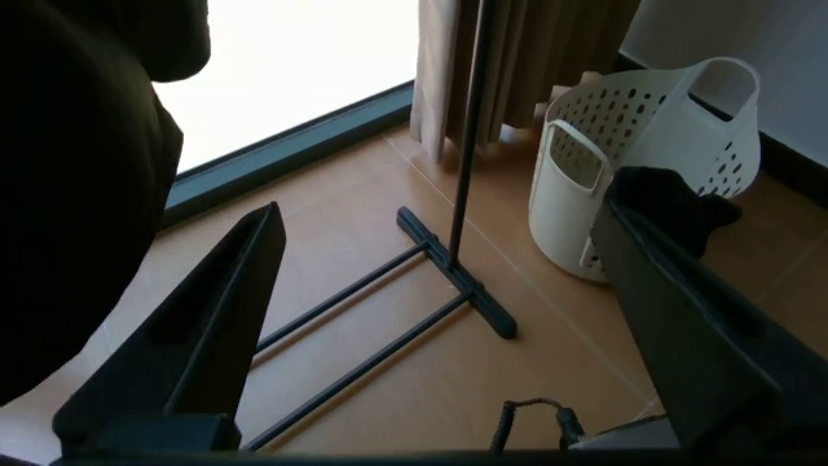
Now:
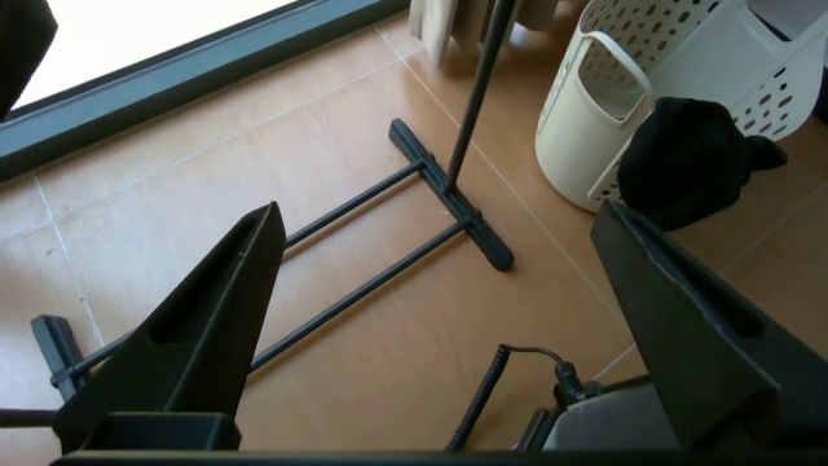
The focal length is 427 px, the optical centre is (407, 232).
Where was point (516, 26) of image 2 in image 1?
[504, 126]
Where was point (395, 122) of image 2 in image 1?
[401, 209]
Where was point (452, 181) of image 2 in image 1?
[453, 257]
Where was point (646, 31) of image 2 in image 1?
[611, 122]
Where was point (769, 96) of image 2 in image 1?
[724, 166]
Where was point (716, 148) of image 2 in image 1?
[675, 205]
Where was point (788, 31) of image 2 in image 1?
[729, 112]
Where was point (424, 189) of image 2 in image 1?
[431, 267]
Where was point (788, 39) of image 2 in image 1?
[729, 119]
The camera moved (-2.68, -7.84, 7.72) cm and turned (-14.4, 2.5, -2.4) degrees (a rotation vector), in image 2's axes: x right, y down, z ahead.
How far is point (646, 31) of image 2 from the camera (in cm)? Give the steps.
Same point in image 1: (611, 122)
Lens distortion: small
Corrected for the turn = (611, 122) rotated by (14.4, -2.5, 2.4) degrees = (615, 10)
Shift in x = 615 − 646 = -31 px
Pixels from centre = 615 − 407 = 208 px
Depth = (focal length × move right − pixels from centre × move ahead) ÷ shift = (427 × (-2.68) − 208 × 7.72) ÷ (-31) = (-1144.36 − 1605.76) ÷ (-31) = -2750.12 ÷ (-31) = 88.7 cm
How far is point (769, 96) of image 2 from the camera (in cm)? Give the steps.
Same point in image 1: (724, 166)
Lens distortion: small
Corrected for the turn = (724, 166) rotated by (14.4, -2.5, 2.4) degrees = (721, 67)
Shift in x = 721 − 769 = -48 px
Pixels from centre = 721 − 407 = 314 px
Depth = (focal length × move right − pixels from centre × move ahead) ÷ shift = (427 × (-2.68) − 314 × 7.72) ÷ (-48) = (-1144.36 − 2424.08) ÷ (-48) = -3568.44 ÷ (-48) = 74.3 cm
